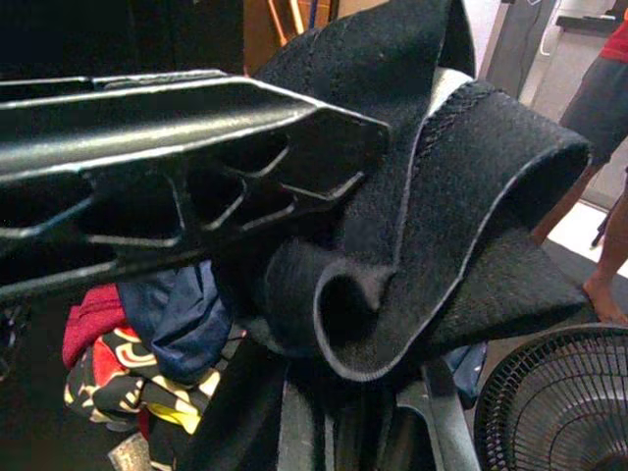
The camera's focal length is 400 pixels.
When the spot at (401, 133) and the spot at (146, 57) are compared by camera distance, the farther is the spot at (146, 57).
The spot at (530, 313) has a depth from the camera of 2.4 in.
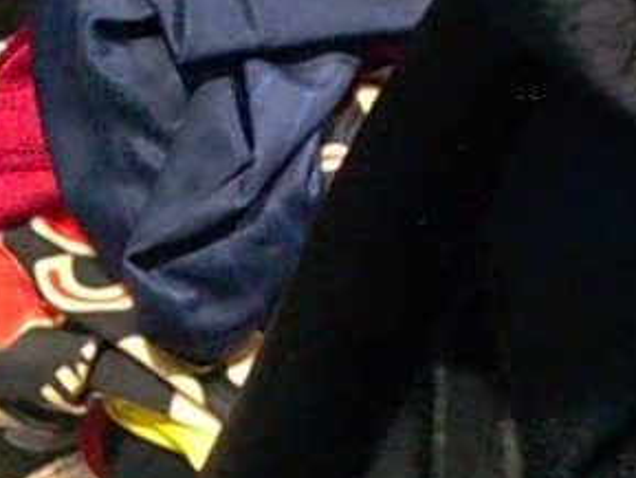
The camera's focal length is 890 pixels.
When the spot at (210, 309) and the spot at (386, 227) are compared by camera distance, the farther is the spot at (210, 309).
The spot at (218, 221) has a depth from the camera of 10.4 in.
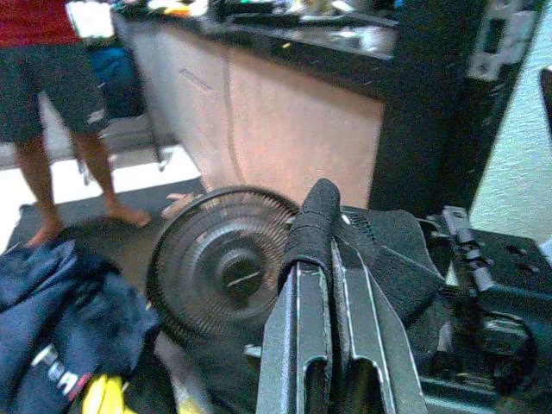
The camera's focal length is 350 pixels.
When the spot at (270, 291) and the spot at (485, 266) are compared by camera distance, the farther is the spot at (270, 291).
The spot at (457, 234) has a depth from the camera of 5.8 in.
